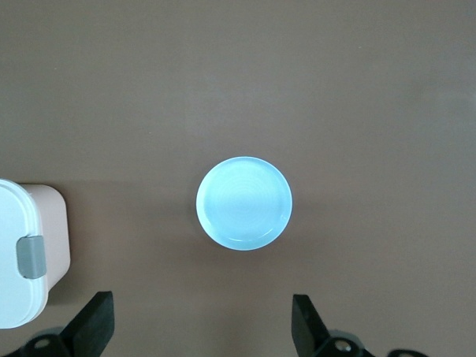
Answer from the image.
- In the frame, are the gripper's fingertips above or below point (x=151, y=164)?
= below
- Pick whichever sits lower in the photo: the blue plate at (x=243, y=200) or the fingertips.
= the fingertips
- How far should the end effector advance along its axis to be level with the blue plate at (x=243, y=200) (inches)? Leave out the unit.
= 17.5
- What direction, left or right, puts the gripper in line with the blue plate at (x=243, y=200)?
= right
